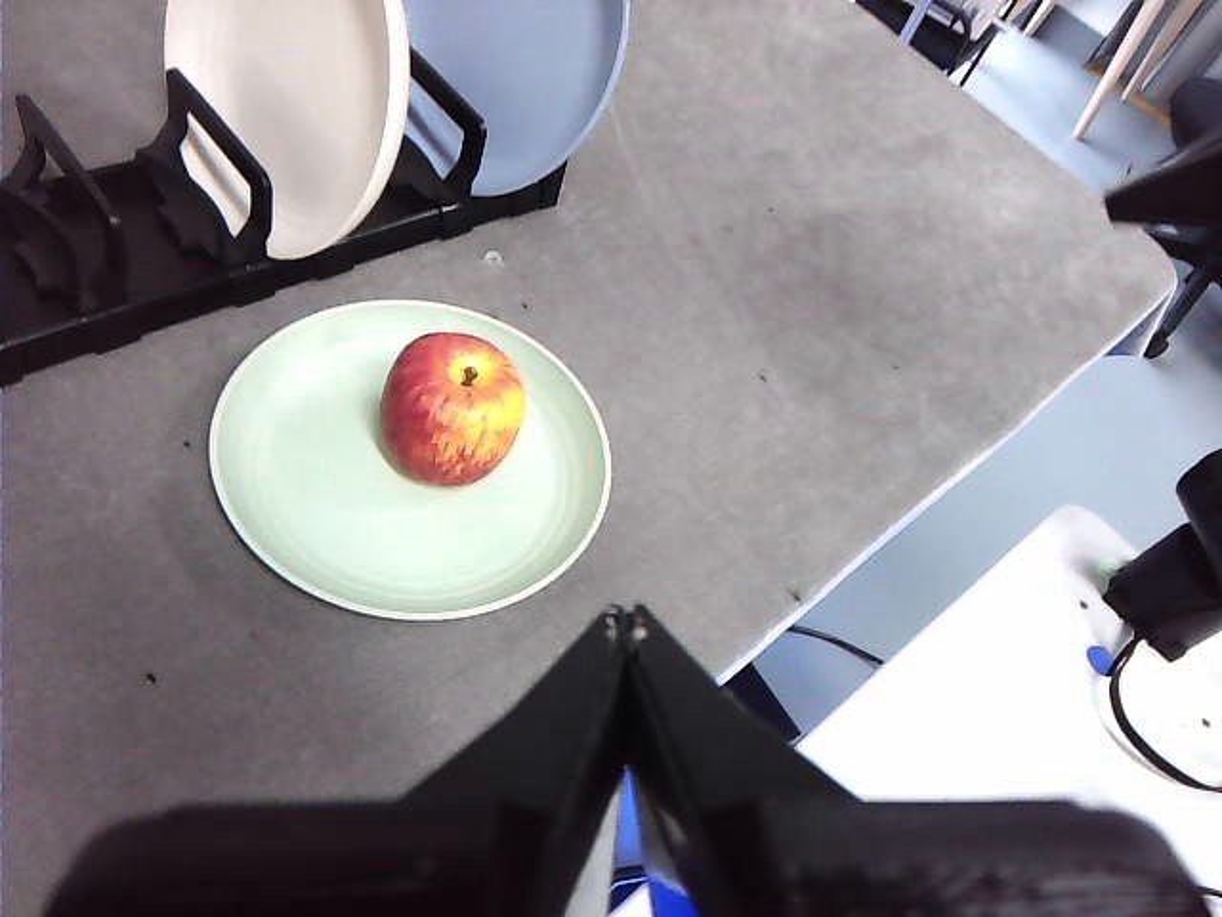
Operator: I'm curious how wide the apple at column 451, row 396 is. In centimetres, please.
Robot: About 6.8 cm.
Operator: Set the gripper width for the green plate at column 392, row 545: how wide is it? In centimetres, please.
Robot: I'd estimate 19.8 cm.
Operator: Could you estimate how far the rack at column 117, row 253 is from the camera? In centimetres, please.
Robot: It's about 42.4 cm away.
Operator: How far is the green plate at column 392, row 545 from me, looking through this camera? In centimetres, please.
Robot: About 43.4 cm from the camera.
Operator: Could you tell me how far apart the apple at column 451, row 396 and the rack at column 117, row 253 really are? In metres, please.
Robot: About 0.177 m, straight-line.
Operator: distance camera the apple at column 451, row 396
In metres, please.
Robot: Around 0.419 m.
